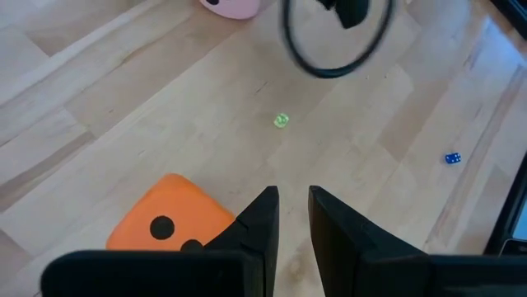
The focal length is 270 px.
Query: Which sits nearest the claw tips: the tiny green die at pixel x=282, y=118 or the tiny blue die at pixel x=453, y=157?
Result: tiny green die
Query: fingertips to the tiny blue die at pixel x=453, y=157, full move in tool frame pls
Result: 27.2 cm right, 9.0 cm down, 27.6 cm forward
